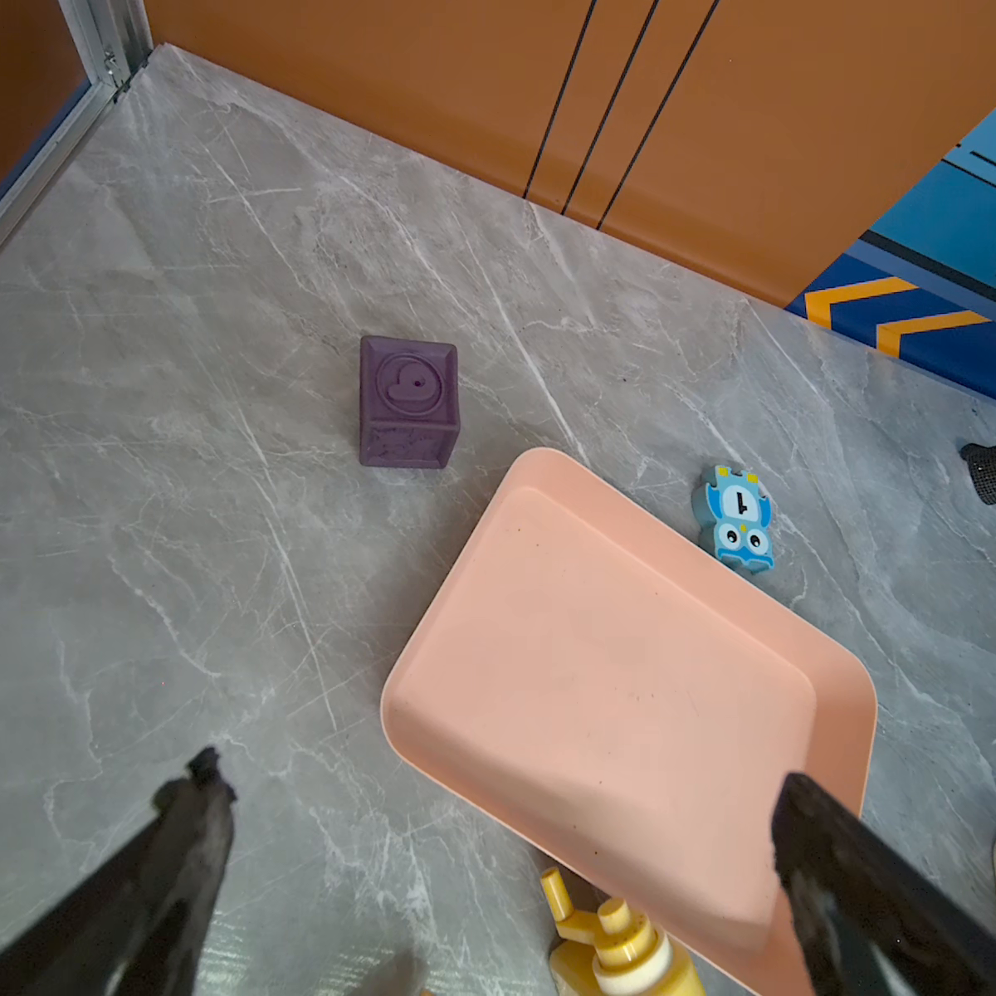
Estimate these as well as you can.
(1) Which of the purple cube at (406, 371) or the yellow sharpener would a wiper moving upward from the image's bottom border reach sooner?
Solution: the yellow sharpener
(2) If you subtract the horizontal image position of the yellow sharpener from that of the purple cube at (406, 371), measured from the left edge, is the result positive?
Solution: no
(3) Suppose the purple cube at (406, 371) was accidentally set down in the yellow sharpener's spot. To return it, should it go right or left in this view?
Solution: left
